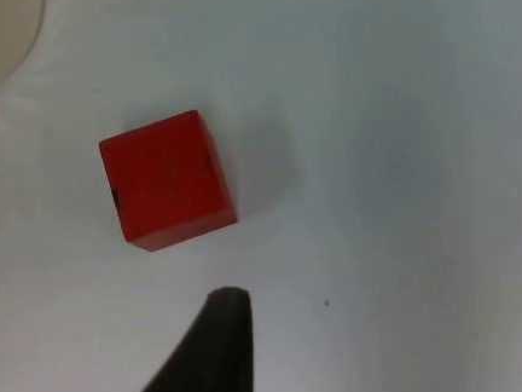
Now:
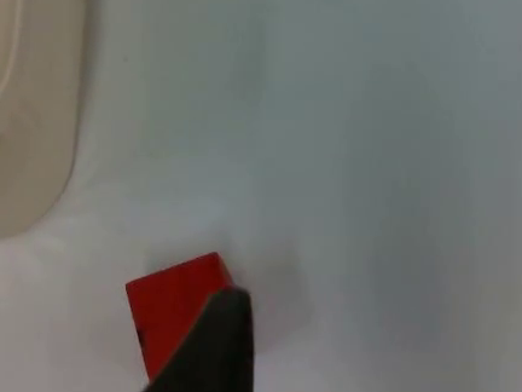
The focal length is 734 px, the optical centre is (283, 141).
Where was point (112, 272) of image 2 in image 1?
[85, 130]
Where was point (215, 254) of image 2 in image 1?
[195, 113]
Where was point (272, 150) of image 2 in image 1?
[257, 5]
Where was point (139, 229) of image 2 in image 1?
[114, 87]
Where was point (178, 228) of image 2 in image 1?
[155, 87]
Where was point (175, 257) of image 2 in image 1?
[153, 117]
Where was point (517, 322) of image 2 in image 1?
[510, 186]
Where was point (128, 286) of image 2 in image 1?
[102, 144]
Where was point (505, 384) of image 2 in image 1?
[494, 247]
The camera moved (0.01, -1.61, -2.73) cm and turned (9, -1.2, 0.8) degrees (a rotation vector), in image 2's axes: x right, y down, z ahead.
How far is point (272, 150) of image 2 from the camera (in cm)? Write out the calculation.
Match in image 1: (257, 5)
Lens distortion: small
Without the rotation = (257, 5) rotated by (-9, 1.2, -0.8) degrees = (272, 122)
Shift in y = 122 - 150 = -28 px
Pixels from centre = 122 - 141 = -19 px
Depth = (focal length × move down - pixels from centre × move ahead) / shift = (734 × (-1.61) - (-19) × (-2.73)) / (-28) = (-1181.74 - 51.87) / (-28) = -1233.61 / (-28) = 44.1 cm
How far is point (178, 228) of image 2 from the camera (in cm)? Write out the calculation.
Match in image 1: (155, 87)
Lens distortion: small
Without the rotation = (155, 87) rotated by (-9, 1.2, -0.8) degrees = (171, 204)
Shift in y = 204 - 228 = -24 px
Pixels from centre = 204 - 141 = 63 px
Depth = (focal length × move down - pixels from centre × move ahead) / shift = (734 × (-1.61) - 63 × (-2.73)) / (-24) = (-1181.74 - (-171.99)) / (-24) = -1009.75 / (-24) = 42.1 cm
